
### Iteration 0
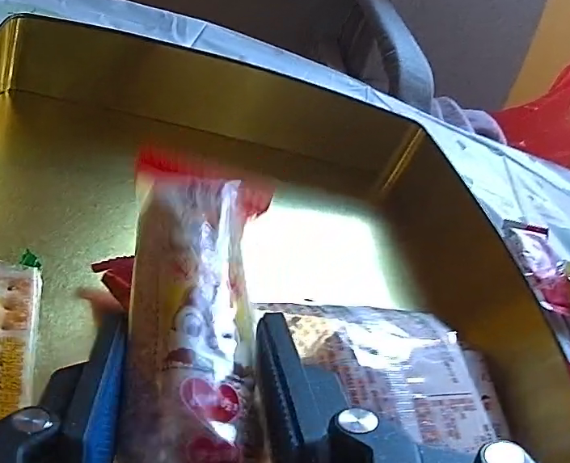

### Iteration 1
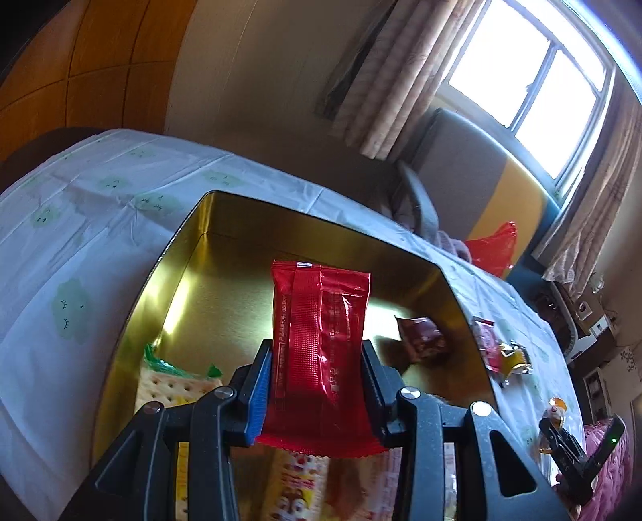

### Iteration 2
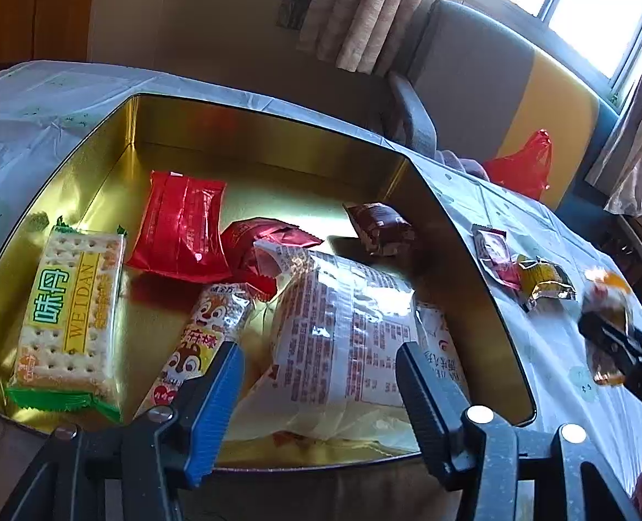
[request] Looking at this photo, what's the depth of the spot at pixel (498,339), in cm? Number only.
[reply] 18.6
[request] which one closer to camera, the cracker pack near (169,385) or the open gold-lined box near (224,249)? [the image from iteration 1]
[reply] cracker pack
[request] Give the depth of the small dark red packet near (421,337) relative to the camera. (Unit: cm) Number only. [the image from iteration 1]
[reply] 21.0
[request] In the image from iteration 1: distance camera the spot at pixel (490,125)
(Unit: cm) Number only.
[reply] 87.6
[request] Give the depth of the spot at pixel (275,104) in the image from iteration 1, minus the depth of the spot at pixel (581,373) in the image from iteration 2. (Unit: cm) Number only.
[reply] 76.3
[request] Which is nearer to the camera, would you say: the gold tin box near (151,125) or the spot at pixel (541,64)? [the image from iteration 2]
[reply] gold tin box near (151,125)
